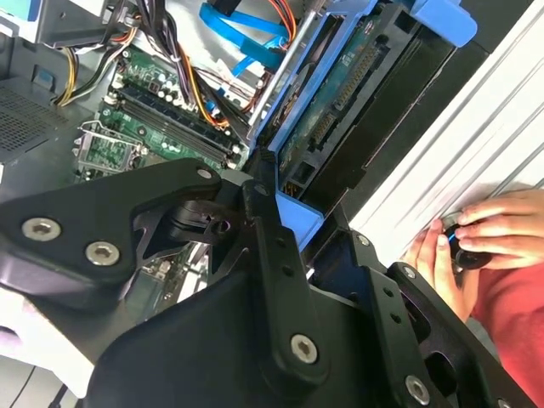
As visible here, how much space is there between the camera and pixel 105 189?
81 millimetres

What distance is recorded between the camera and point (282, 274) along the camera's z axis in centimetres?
7.8

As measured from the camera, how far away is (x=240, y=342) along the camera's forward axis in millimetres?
66

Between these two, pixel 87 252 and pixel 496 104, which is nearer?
pixel 87 252

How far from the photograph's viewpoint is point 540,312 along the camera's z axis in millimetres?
614

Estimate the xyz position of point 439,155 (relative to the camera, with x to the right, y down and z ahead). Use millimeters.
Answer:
(211, -58, 418)

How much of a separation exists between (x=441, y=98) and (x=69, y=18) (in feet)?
0.869

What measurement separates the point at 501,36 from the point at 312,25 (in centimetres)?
11.2

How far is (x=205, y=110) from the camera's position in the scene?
1.115 ft

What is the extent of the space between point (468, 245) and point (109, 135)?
455mm

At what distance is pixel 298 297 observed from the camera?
74 mm

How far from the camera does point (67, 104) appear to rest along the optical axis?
38.3 centimetres

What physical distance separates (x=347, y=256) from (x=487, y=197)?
1.387ft

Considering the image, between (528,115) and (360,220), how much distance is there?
0.758ft

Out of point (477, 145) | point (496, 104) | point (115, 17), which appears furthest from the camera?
point (477, 145)

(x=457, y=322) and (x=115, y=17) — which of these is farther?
(x=115, y=17)

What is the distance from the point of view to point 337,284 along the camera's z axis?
0.368 feet

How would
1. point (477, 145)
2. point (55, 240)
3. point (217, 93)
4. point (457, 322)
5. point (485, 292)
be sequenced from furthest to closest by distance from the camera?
point (485, 292)
point (477, 145)
point (217, 93)
point (457, 322)
point (55, 240)

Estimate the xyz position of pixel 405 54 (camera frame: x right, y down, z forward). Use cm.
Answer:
(4.4, -4.9, 11.0)

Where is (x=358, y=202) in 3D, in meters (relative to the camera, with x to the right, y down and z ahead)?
(0.066, 0.000, 0.253)

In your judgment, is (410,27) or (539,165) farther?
(539,165)

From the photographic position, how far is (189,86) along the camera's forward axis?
32.2cm

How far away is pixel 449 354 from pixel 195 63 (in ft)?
1.212
